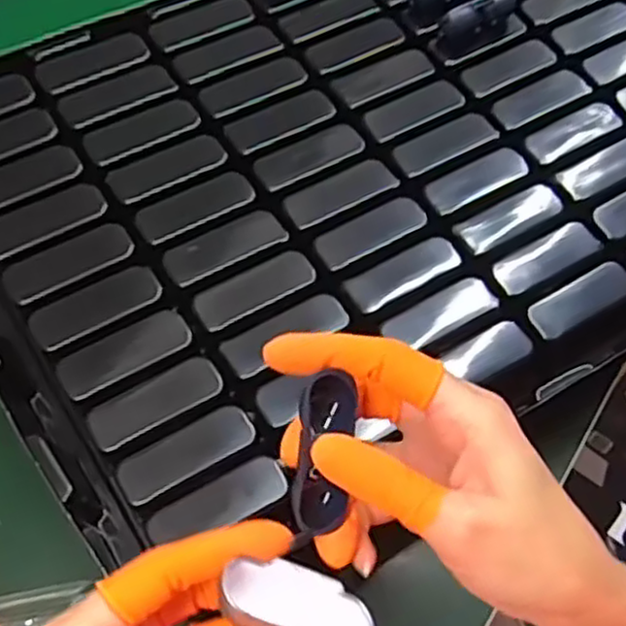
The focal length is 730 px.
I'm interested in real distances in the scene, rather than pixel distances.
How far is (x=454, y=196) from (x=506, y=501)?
0.226 m

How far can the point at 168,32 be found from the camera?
49.6 cm

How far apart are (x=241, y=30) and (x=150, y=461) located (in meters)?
0.283

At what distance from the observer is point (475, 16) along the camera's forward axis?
1.568ft

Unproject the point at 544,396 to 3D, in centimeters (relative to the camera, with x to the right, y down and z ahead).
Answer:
(11.8, 4.3, 35.9)

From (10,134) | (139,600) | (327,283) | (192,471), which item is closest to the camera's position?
(139,600)

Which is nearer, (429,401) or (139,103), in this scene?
(429,401)

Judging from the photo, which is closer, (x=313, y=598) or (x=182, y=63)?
(x=313, y=598)

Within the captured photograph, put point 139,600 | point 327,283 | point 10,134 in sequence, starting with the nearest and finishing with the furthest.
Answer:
point 139,600 < point 327,283 < point 10,134

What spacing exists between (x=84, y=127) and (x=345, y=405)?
0.270m

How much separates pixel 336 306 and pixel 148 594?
19.1 cm

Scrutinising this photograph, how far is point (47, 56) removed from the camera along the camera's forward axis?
1.601 feet

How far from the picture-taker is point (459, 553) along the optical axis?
0.758 ft

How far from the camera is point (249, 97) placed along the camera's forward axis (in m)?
0.466

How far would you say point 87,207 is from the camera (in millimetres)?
417

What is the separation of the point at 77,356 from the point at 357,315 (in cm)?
13.9

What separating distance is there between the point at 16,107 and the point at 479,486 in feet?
1.164

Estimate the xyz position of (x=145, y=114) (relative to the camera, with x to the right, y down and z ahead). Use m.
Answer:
(-0.093, -0.107, 0.454)

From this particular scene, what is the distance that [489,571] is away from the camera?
22.9 cm

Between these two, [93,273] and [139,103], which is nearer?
[93,273]

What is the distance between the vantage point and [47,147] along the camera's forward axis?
44.1cm

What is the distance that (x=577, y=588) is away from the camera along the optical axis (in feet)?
0.756

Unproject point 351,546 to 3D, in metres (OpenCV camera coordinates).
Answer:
(0.014, 0.085, 0.255)
